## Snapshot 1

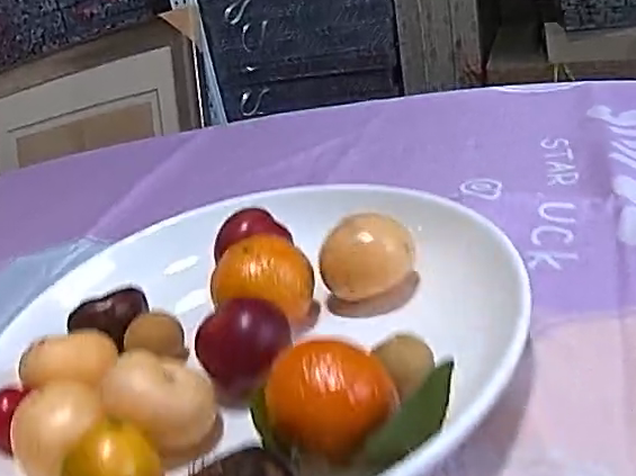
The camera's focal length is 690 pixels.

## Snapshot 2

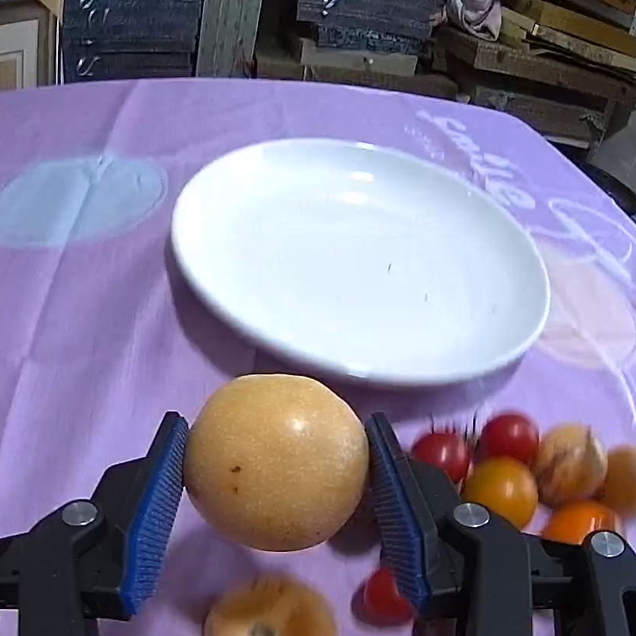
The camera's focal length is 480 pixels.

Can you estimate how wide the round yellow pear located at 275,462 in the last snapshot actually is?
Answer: 1.7 inches
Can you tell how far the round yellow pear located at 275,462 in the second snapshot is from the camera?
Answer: It's 3.8 inches away.
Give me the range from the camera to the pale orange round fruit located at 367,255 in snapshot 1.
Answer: Depth: 12.2 inches.
